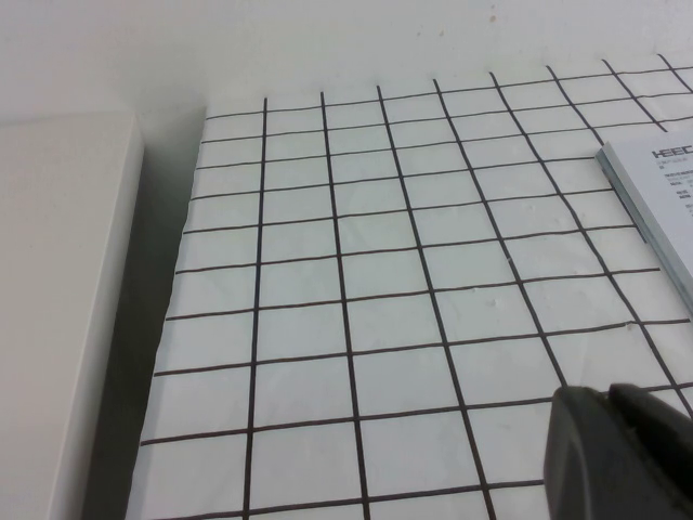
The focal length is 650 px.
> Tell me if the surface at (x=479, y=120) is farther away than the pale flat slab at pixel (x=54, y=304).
Yes.
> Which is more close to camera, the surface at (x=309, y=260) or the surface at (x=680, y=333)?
surface at (x=680, y=333)
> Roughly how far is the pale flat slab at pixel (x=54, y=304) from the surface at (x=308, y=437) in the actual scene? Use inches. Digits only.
7.3
